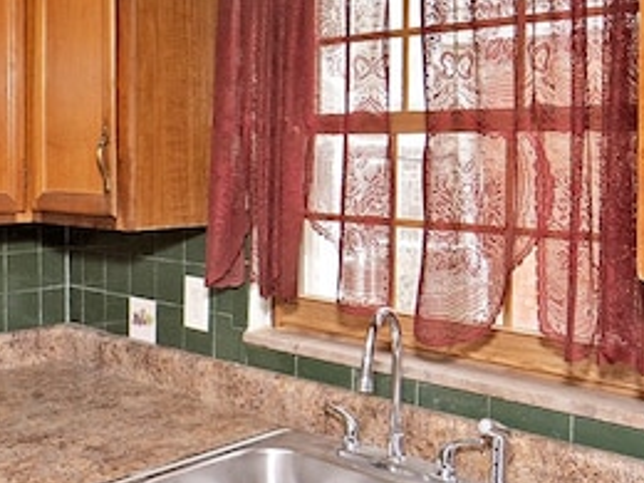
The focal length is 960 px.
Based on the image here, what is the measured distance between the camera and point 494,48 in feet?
5.30

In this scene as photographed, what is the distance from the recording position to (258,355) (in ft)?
6.66

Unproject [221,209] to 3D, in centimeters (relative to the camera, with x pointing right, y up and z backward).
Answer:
(-21, 7, -201)

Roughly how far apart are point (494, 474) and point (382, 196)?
0.56 meters

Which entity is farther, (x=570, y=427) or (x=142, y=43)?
(x=142, y=43)

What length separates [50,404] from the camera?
2.04 metres

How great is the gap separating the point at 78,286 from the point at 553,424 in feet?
4.42

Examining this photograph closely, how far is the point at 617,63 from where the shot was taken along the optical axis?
4.83ft

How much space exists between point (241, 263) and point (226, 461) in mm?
475

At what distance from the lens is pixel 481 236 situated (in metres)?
1.66

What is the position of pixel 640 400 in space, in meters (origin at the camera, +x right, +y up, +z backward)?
(0.50, -0.25, -1.57)

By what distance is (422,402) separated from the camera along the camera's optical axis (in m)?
1.75

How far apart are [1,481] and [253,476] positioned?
1.52ft

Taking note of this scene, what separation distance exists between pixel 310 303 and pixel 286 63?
0.50 metres

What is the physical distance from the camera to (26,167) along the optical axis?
83.6 inches

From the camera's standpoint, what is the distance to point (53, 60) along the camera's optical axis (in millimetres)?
2077

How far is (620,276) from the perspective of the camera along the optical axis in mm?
1488

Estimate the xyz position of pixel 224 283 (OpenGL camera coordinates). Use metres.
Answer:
(-0.21, -0.09, -2.06)

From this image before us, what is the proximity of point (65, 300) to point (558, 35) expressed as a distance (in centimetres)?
148
